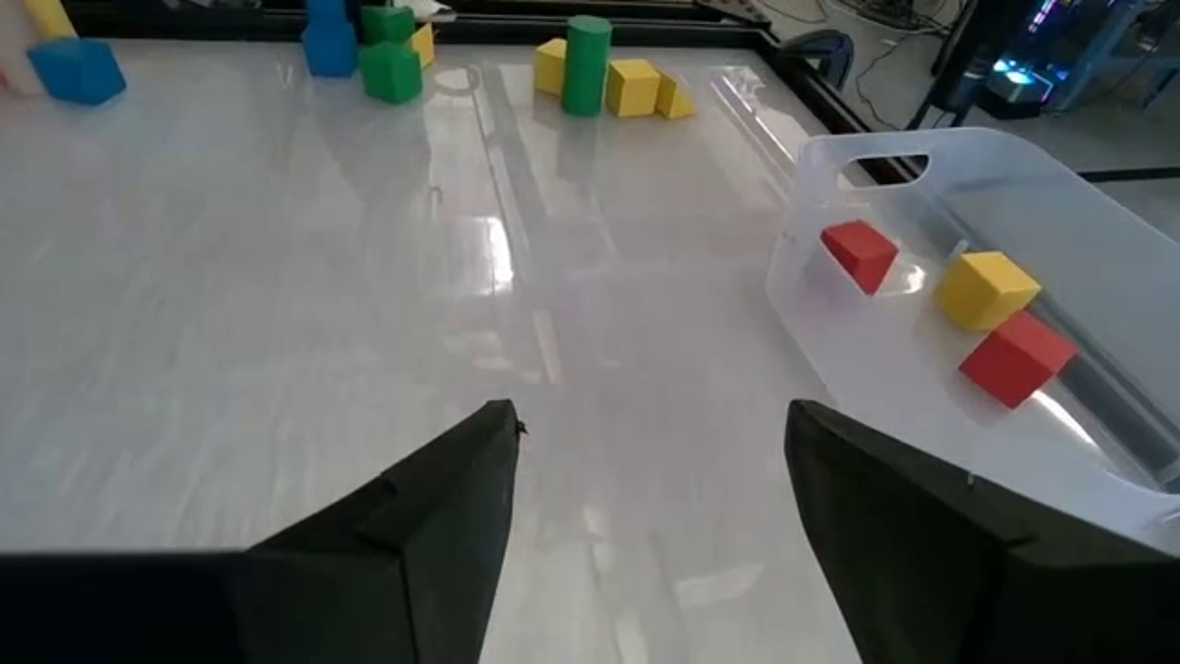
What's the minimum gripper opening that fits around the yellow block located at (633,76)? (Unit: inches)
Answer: About 1.5 in across.
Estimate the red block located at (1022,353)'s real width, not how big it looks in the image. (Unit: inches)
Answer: Looks like 1.6 in.
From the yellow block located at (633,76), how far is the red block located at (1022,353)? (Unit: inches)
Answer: Roughly 12.2 in.
